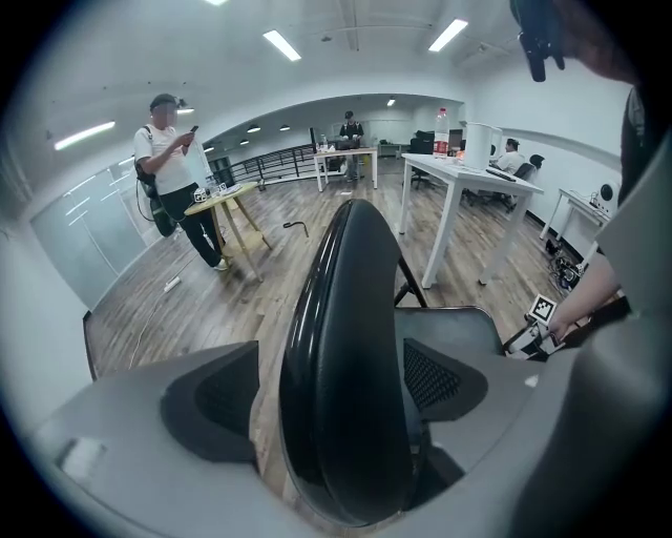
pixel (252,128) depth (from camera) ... 4019 millimeters
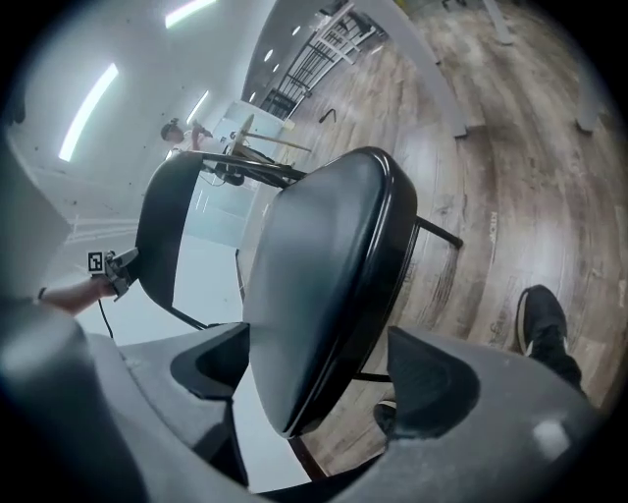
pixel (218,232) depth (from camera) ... 4448 millimeters
